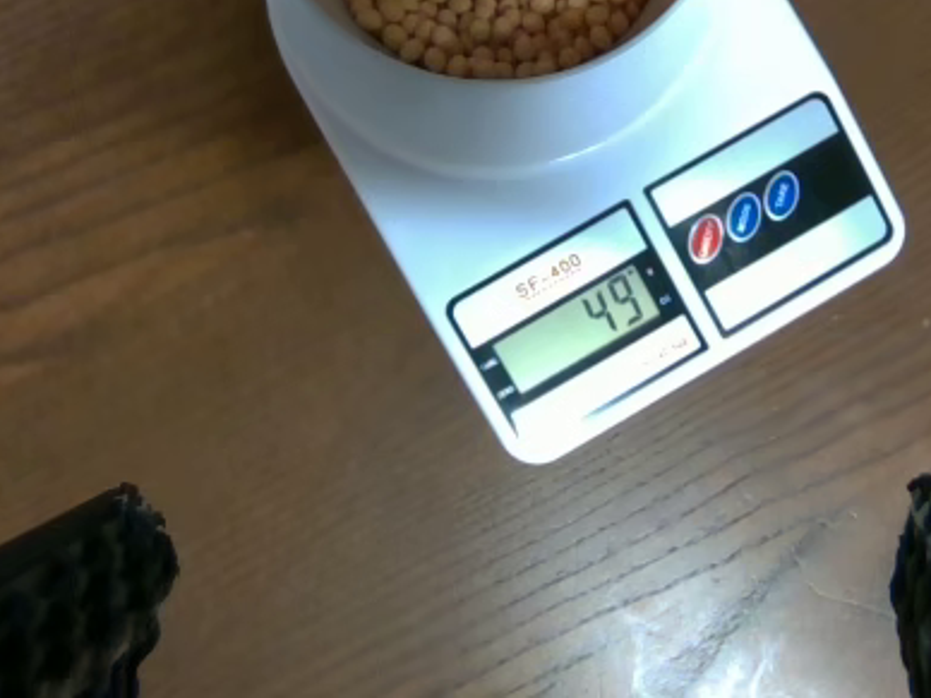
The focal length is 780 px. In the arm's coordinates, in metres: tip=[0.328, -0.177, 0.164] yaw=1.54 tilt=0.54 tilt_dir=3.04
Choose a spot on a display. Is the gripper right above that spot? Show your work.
Display: pixel (589, 322)
Where the gripper would land: (510, 415)
Offset right in the picture ≈ 0.025 m
Offset up in the picture ≈ 0.030 m
Picture right, in the arm's axes = (cos(yaw), sin(yaw)) = (cos(1.54), sin(1.54)) = (0.031, 1.000)
Picture up, in the arm's axes = (-sin(yaw), cos(yaw)) = (-1.000, 0.031)
Move = offset right · picture right + offset up · picture up = 0.025 · (0.031, 1.000) + 0.030 · (-1.000, 0.031) = (-0.029, 0.026) m
Goal = tip + move = (0.328, -0.177) + (-0.029, 0.026) = (0.299, -0.151) m
Length of the move = √((-0.029)² + 0.026²) = 0.039 m
Lined up (within 0.02 m)? 0.039 ≥ 0.02, so no
